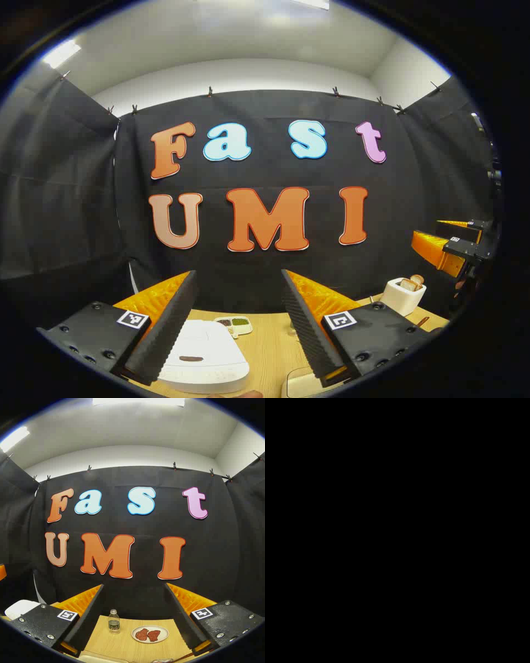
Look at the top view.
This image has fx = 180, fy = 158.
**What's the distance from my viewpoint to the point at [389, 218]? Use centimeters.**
67

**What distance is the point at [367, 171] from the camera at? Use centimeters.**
73

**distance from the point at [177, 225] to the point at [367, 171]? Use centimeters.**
97

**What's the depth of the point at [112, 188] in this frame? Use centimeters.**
76

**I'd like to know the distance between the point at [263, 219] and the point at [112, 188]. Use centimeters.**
91

